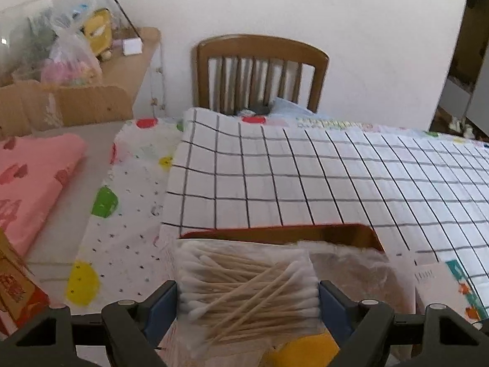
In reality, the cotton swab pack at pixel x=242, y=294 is 6 cm wide.
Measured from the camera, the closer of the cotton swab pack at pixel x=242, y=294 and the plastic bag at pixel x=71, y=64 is the cotton swab pack.
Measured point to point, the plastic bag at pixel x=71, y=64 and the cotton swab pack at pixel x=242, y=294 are 60 cm apart.
